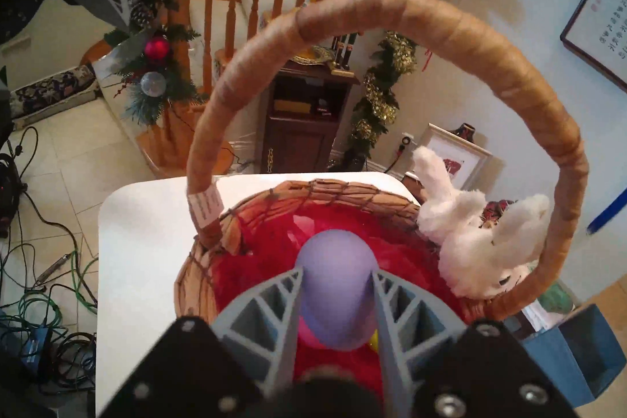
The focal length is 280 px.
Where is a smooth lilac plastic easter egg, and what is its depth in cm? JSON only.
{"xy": [335, 290], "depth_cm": 11.5}
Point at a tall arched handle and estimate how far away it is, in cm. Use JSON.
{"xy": [431, 19], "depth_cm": 7.4}
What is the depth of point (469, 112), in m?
1.238
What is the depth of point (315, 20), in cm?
8.1
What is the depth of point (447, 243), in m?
0.215
